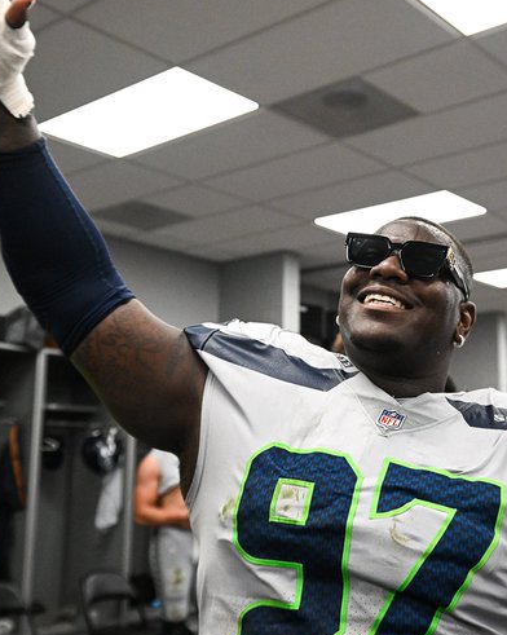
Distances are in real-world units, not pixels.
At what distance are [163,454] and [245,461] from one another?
3077mm

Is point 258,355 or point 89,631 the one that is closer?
point 258,355

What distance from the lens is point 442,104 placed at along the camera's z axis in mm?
3687

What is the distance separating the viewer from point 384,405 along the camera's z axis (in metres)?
1.08

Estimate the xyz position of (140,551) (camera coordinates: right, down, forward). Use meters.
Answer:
(-0.76, 1.58, 5.54)

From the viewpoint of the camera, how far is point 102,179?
15.7ft

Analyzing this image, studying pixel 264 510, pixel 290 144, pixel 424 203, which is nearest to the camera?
pixel 264 510

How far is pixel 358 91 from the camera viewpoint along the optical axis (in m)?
3.58

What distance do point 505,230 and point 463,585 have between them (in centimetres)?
509

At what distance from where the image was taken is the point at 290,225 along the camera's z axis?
18.5 feet

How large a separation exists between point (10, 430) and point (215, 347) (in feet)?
13.1

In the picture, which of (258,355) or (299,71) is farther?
(299,71)

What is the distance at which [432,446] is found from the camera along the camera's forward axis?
41.0 inches

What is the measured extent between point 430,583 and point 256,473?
0.24 m

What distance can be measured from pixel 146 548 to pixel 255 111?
10.3ft

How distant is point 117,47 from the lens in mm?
3234

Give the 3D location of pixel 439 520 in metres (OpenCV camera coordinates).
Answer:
(0.22, 0.24, 0.97)

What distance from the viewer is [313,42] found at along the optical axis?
3.15 metres

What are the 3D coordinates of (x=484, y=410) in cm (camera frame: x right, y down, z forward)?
(32, 13, 111)

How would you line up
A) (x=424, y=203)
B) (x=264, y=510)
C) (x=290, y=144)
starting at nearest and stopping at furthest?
(x=264, y=510), (x=290, y=144), (x=424, y=203)

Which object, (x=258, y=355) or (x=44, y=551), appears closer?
(x=258, y=355)

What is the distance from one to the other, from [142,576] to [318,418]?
15.1 feet

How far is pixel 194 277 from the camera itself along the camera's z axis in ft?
21.8
